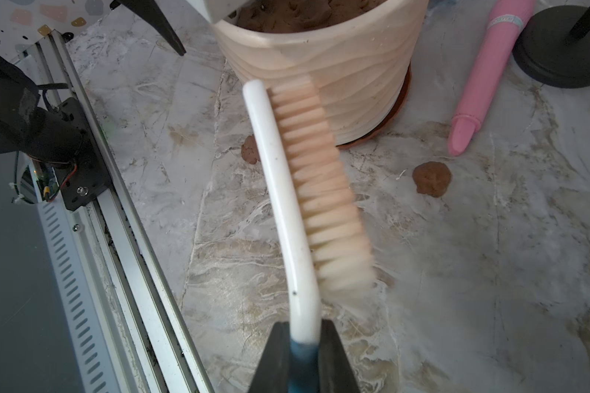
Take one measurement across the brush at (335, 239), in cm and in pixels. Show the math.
Physical span ≈ 3.1 cm
Edge pixels: (281, 248), (367, 235)
Span in pixels = sqrt((367 - 281)^2 + (248 - 235)^2) = 87 px
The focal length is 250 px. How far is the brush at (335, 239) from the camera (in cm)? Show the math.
Depth = focal length * physical span / span in pixels = 250 * 3.1 / 87 = 8.9 cm
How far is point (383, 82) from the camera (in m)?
0.23
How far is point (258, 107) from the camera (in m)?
0.10
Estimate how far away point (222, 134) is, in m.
0.37
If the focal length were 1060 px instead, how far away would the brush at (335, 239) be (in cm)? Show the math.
Depth = focal length * physical span / span in pixels = 1060 * 3.1 / 87 = 37.8 cm
